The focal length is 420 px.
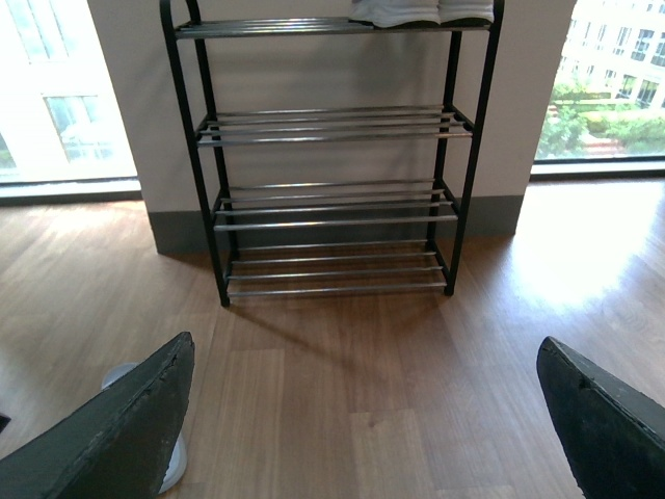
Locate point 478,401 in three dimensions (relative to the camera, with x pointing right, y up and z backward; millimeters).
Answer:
(243, -246, -686)

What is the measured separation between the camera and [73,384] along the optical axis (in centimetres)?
72.6

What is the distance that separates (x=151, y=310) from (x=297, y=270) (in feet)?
1.107

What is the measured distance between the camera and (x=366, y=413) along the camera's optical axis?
67.3 centimetres

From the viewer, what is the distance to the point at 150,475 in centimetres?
7.8

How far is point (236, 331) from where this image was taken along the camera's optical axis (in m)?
0.827

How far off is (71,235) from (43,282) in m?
0.226

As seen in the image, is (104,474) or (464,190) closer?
(104,474)

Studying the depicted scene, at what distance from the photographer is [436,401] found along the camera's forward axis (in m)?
0.687

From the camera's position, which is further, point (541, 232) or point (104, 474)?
point (541, 232)

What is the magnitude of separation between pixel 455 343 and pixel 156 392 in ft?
2.555

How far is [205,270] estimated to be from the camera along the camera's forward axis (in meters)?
1.017

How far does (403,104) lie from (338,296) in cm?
44.8

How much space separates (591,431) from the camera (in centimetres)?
7.9

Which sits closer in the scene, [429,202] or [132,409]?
[132,409]

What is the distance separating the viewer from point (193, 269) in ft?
3.338

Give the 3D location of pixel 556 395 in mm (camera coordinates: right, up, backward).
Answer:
(48, -31, -89)
